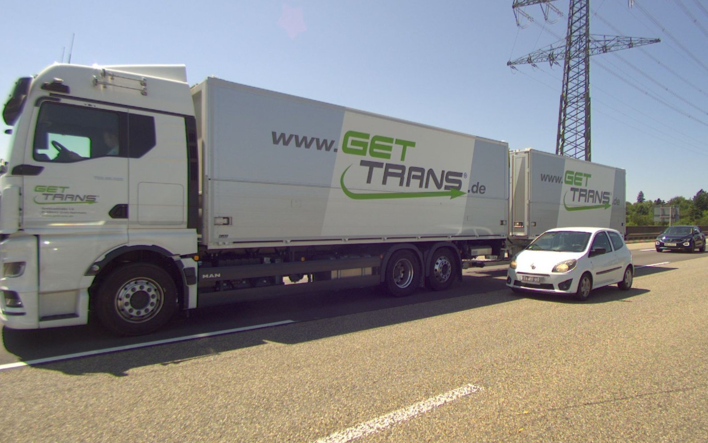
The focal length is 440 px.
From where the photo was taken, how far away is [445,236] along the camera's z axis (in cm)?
1012

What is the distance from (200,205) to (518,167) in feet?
30.2

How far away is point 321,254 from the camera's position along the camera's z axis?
847cm

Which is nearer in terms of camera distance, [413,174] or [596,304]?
[596,304]

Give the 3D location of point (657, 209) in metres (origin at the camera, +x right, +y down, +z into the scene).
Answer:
(34.36, -1.26, 48.80)

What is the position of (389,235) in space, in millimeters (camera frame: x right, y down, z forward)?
(723, 273, 8912)

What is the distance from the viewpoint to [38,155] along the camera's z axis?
548cm

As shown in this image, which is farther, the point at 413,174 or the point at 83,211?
the point at 413,174

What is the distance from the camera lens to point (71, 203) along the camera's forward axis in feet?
18.5

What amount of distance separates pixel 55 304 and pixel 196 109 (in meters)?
3.13

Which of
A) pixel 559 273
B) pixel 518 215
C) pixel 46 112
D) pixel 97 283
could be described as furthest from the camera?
pixel 518 215

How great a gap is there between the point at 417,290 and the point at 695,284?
24.2 ft

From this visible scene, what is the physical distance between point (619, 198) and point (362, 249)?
11.9 meters

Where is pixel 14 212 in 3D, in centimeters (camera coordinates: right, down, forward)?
(-403, -10, 539)

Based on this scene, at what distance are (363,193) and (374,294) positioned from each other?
2181 mm

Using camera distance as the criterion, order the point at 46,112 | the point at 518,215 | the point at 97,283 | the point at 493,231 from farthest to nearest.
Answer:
1. the point at 518,215
2. the point at 493,231
3. the point at 97,283
4. the point at 46,112

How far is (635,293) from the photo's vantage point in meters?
9.55

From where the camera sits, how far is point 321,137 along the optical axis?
793 cm

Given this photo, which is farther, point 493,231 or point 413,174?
point 493,231

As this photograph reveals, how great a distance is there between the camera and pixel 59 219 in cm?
557

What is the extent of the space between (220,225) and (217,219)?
0.31 feet

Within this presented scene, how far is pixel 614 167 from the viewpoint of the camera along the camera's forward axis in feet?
52.6

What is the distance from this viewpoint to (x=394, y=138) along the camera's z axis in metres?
9.08
